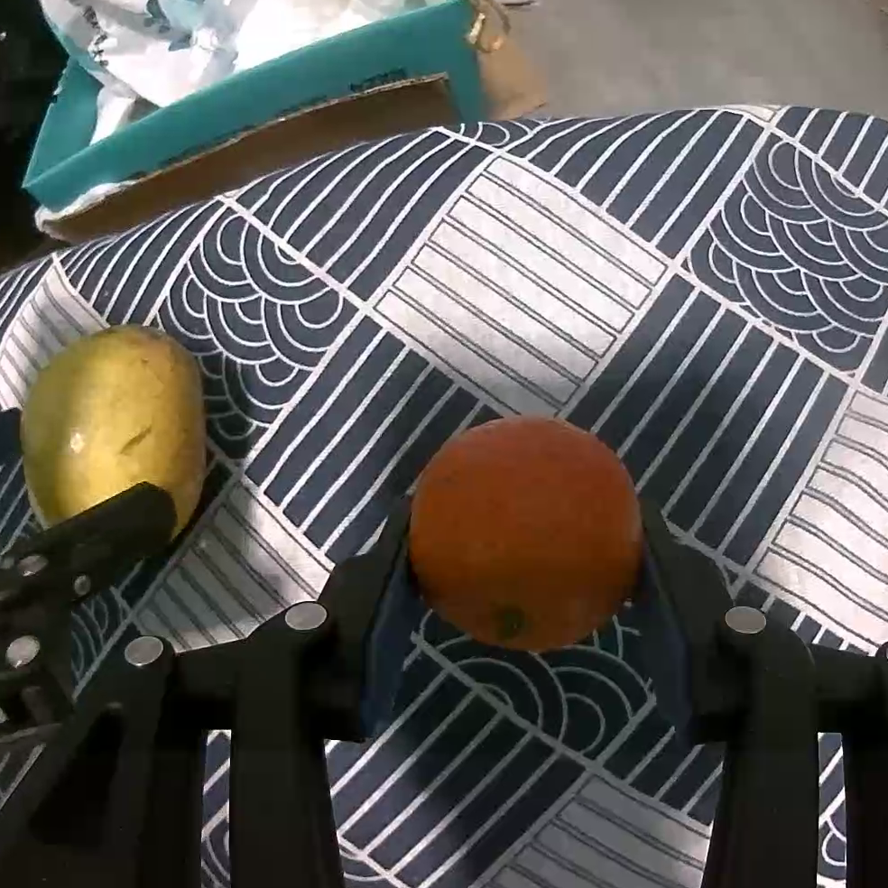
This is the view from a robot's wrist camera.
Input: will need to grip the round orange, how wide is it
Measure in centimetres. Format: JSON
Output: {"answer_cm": 4.1}
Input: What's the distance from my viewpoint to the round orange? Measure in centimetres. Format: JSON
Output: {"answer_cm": 8.8}
